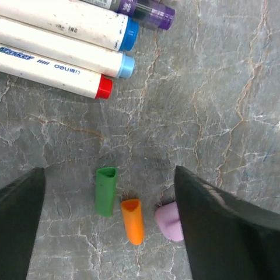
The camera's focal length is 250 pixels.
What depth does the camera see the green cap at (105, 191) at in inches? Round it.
The range from the camera to the green cap at (105, 191) is 6 inches.

